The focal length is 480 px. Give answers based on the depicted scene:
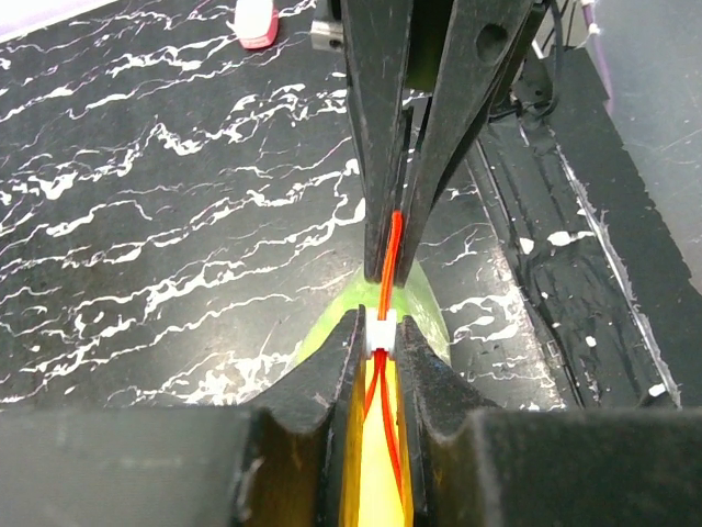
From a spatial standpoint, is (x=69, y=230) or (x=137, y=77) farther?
(x=137, y=77)

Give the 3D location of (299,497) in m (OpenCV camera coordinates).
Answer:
(-0.006, 0.026, 0.052)

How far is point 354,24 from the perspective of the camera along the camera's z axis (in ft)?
0.394

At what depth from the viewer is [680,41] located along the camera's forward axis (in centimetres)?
42.4

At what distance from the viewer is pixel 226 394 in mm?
413

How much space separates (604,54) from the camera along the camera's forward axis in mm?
435

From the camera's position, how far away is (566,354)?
1.193ft

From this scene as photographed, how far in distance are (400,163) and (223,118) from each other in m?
0.418

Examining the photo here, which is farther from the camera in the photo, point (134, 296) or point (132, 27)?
point (132, 27)

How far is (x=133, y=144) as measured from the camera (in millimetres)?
523

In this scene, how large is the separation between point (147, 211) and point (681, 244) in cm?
49.2

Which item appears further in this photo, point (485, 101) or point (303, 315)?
point (303, 315)

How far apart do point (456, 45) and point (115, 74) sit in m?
0.556

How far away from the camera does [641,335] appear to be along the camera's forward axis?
1.156ft

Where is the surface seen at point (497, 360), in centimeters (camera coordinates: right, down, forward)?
(11.8, 7.8, 37.2)

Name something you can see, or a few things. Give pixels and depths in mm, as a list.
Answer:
- orange-red zipper (391,247): 142 mm

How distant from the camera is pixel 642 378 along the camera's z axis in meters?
0.343

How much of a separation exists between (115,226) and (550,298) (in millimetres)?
421
